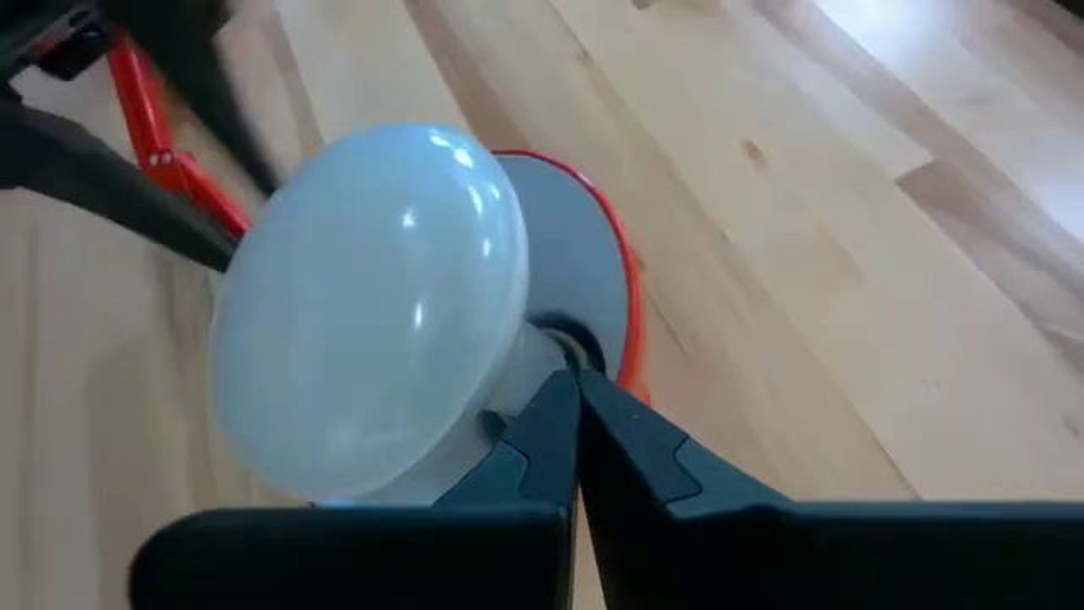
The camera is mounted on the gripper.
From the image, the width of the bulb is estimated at 8.9 centimetres.
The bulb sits 12.2 centimetres from the camera.
